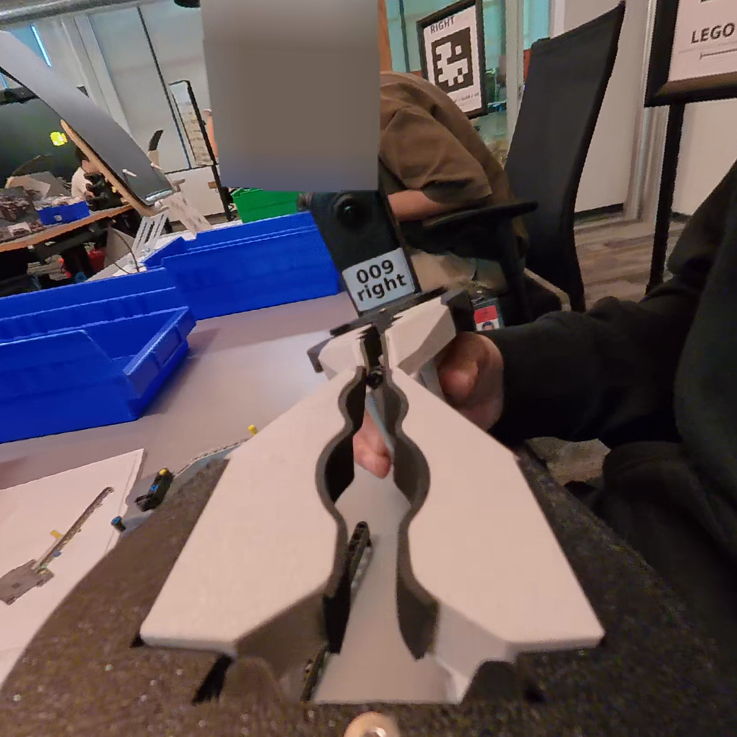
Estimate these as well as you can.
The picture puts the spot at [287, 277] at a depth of 75 cm.
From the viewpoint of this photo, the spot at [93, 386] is 45 cm away.
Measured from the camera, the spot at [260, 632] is 6 cm away.
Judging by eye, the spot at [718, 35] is 55 cm from the camera.
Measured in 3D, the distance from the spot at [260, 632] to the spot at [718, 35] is 74 cm.
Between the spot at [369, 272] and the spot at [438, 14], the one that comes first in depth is the spot at [369, 272].
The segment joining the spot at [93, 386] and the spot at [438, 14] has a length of 147 cm.
